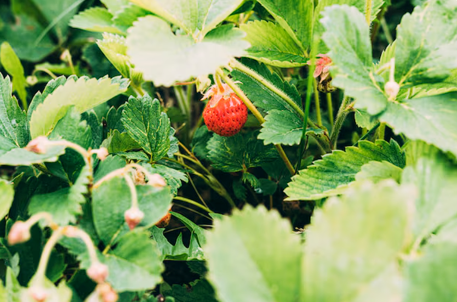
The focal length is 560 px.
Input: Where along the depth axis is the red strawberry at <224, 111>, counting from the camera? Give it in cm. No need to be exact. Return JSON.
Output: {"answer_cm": 27}
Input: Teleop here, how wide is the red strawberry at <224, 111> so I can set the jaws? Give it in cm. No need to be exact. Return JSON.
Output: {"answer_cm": 2}
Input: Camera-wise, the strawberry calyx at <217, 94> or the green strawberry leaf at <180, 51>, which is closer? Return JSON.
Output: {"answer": "green strawberry leaf"}
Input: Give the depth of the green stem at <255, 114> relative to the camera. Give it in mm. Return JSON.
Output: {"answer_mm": 266}
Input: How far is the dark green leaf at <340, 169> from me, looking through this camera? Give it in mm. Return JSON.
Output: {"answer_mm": 242}
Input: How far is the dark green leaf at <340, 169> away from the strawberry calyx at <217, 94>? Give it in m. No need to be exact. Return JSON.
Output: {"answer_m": 0.07}
